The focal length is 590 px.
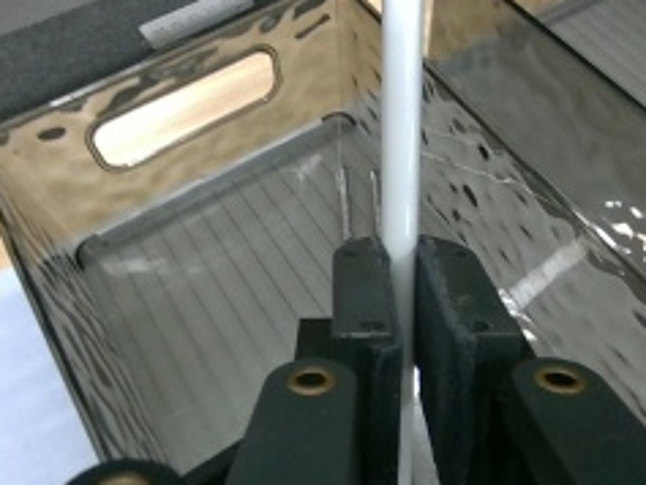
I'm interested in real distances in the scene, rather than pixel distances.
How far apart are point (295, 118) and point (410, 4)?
8.22 inches

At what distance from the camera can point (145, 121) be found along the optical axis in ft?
0.805

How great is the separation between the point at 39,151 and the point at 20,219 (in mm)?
30

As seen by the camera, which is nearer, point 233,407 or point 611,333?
point 611,333

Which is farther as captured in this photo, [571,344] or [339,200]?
[339,200]

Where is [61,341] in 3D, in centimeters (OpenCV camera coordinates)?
(-7.4, 2.8, 17.1)

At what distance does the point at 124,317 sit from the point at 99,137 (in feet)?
0.246

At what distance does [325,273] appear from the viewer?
258 mm

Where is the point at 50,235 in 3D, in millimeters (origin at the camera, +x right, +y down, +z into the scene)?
(-112, -3, 250)

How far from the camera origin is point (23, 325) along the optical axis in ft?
0.841

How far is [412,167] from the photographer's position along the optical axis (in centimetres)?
9.0

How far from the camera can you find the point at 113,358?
0.758 ft

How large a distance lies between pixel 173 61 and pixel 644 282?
0.182 m

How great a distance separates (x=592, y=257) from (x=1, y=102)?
1358 mm

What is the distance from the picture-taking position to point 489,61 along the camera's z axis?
26.3cm

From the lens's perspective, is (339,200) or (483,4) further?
(339,200)

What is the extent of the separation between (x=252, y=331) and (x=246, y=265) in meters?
0.031

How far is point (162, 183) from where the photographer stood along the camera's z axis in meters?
0.279

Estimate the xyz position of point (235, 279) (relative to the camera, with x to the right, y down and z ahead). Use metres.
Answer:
(-0.038, 0.016, 0.259)

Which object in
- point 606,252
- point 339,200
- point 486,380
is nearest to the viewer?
point 486,380

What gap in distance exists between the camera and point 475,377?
7.2cm

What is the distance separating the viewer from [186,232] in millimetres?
274

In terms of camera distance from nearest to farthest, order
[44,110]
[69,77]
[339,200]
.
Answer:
[44,110], [339,200], [69,77]
